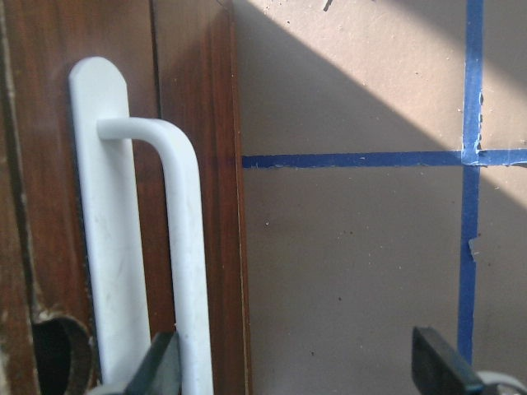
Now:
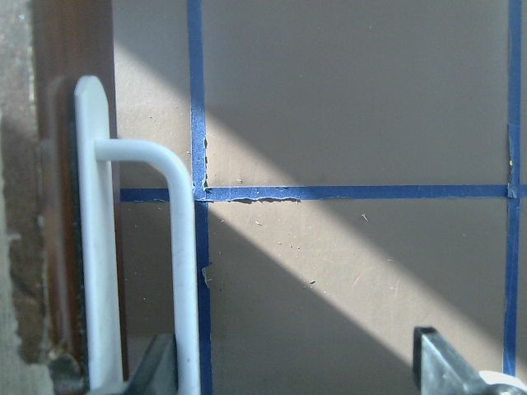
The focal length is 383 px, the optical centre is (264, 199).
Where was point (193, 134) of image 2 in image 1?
[466, 89]
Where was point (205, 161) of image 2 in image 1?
[480, 120]
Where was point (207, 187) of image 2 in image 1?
[480, 149]
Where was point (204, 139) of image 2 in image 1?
[480, 94]
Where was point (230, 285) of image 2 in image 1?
[502, 260]
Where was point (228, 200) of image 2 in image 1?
[506, 164]
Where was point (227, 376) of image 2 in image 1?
[490, 357]
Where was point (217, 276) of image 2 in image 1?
[487, 249]
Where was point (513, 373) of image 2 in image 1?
out of view
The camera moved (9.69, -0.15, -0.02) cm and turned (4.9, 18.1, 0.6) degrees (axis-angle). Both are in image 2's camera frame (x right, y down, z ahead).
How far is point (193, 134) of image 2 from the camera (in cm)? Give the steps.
In image 1: (466, 89)
Lens distortion: small
Corrected for the turn = (466, 89) rotated by (-4.9, -18.1, -0.6) degrees = (326, 132)
Parallax in x = 326 - 193 = 133 px
Pixels from centre = 326 - 264 = 62 px
Depth = (focal length · move right - pixels from centre · move ahead) / parallax = (383 · 9.69 - 62 · (-0.02)) / 133 = (3711.27 - (-1.24)) / 133 = 3712.51 / 133 = 27.9 cm
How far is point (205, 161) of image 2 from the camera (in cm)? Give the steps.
In image 1: (480, 120)
Lens distortion: small
Corrected for the turn = (480, 120) rotated by (-4.9, -18.1, -0.6) degrees = (338, 159)
Parallax in x = 338 - 205 = 133 px
Pixels from centre = 338 - 264 = 74 px
Depth = (focal length · move right - pixels from centre · move ahead) / parallax = (383 · 9.69 - 74 · (-0.02)) / 133 = (3711.27 - (-1.48)) / 133 = 3712.75 / 133 = 27.9 cm
